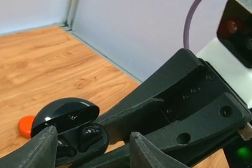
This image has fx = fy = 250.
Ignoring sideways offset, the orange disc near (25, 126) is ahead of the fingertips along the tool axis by 190 mm.
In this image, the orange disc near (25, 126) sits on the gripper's left.
